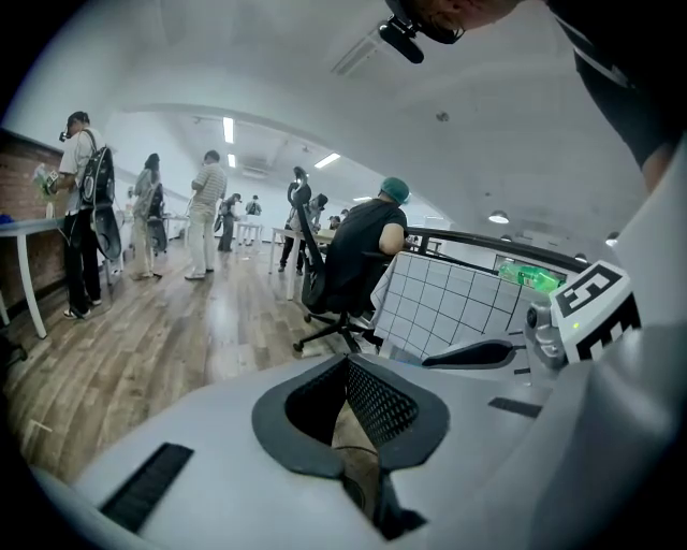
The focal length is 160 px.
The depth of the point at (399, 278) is 53 cm.
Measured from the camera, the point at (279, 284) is 212 cm away.
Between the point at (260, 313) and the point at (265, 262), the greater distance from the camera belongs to the point at (265, 262).
